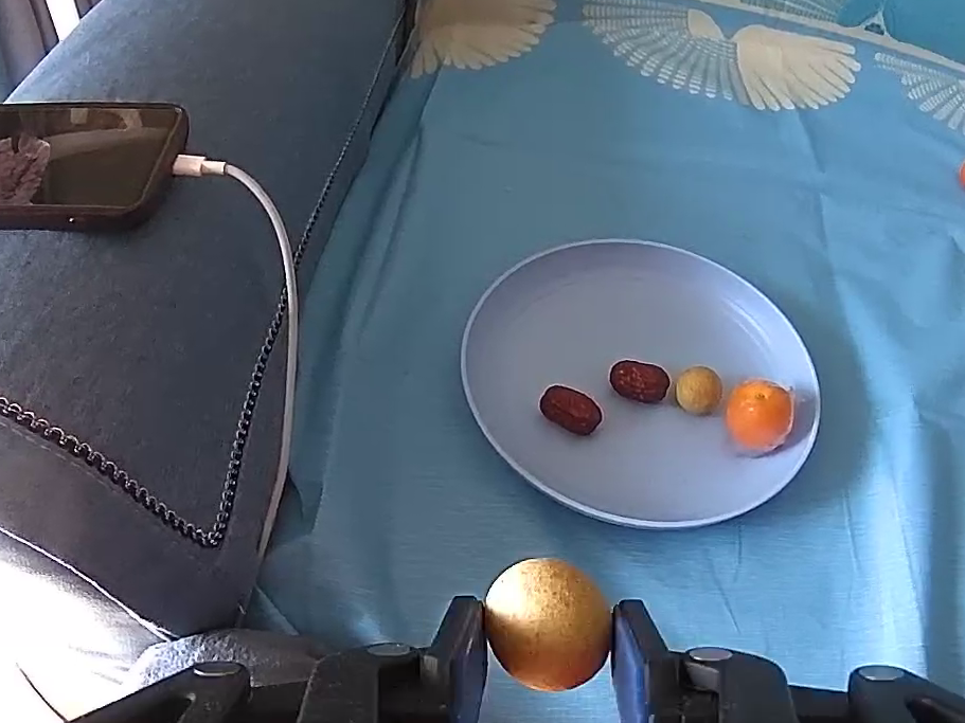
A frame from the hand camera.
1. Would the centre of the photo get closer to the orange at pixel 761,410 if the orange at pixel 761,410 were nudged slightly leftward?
Yes.
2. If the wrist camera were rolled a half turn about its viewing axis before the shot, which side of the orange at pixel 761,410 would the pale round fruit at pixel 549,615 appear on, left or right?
Right.
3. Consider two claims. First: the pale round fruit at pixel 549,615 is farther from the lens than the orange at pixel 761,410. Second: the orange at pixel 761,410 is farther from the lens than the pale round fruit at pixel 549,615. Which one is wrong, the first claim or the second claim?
The first claim.
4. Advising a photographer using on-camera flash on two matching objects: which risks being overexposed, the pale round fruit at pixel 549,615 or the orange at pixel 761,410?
The pale round fruit.
